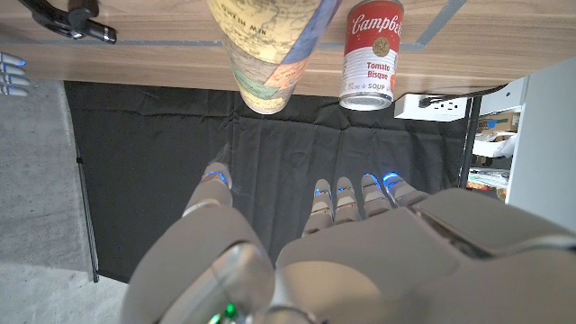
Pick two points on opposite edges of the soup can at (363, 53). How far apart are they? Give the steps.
True size ≈ 6.1 cm
Edges: (345, 51), (398, 57)
Apparent size = √((398 - 345)² + (57 - 51)²) = 53 px
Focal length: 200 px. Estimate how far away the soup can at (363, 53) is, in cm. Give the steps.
Depth = focal length · true size / apparent size = 200 · 6.1 / 53 = 23.0 cm
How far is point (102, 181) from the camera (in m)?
0.940
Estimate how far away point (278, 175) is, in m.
0.751
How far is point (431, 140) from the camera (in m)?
0.625
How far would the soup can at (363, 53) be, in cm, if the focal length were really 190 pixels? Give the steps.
Depth = focal length · true size / apparent size = 190 · 6.1 / 53 = 21.9 cm
